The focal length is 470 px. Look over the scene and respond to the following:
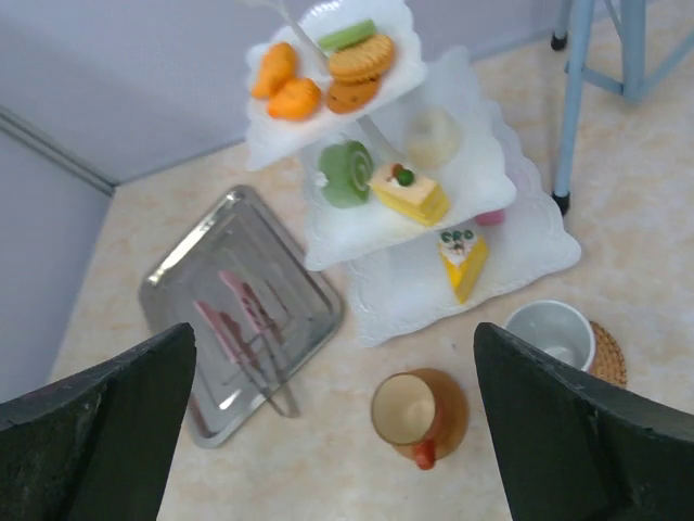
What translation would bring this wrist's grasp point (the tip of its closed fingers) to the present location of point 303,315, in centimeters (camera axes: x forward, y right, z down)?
(45.3, -5.2, 4.9)

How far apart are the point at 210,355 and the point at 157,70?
460mm

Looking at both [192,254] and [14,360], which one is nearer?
[192,254]

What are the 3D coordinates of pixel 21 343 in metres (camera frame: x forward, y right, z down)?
(0.841, -0.591, 0.150)

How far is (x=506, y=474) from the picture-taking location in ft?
0.389

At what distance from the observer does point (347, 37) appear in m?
0.335

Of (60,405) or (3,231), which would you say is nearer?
(60,405)

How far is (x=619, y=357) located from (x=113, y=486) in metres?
0.428

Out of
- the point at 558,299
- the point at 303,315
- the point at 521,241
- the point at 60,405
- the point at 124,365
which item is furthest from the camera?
the point at 303,315

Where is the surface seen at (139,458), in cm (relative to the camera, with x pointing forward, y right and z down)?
(10.5, -4.7, 4.5)

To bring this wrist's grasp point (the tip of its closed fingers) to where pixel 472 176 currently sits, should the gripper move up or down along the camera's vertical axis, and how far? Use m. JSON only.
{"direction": "up", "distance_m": 0.093}

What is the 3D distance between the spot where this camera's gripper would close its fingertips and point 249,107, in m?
0.287

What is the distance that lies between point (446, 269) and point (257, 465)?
0.313 metres

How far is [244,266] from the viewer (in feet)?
2.276

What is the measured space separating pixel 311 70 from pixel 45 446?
1.137 ft

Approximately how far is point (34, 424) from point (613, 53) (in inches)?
25.91

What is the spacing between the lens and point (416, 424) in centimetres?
41.8

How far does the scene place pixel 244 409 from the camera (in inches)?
22.96

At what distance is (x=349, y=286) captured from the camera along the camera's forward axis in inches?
22.81

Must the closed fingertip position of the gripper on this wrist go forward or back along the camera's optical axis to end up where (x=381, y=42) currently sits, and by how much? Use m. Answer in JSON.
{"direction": "forward", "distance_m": 0.176}

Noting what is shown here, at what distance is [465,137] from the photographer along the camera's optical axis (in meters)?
0.415

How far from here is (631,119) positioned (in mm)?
500

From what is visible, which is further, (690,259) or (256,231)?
(256,231)

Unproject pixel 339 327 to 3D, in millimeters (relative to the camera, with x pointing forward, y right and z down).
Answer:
(568, -8, 81)

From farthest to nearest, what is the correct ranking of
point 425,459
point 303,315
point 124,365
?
1. point 303,315
2. point 425,459
3. point 124,365

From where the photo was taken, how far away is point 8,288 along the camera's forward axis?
0.837 m

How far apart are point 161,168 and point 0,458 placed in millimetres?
989
